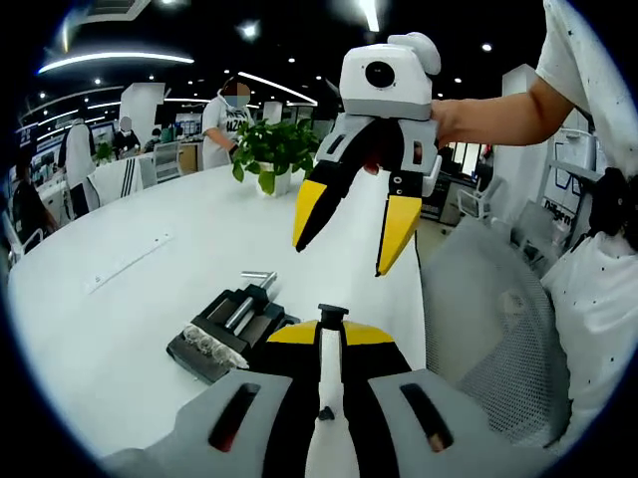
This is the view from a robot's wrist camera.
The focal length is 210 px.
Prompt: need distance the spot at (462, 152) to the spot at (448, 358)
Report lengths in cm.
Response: My estimate is 526.3 centimetres.

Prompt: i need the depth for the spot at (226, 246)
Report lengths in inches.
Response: It's 17.3 inches away.

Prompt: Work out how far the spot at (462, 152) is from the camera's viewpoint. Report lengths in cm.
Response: It's 398.1 centimetres away.

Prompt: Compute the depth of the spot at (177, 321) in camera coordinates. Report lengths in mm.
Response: I'd estimate 238 millimetres.

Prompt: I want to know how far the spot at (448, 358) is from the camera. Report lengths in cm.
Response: Estimated at 21.9 centimetres.

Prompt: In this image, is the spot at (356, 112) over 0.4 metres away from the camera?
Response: no

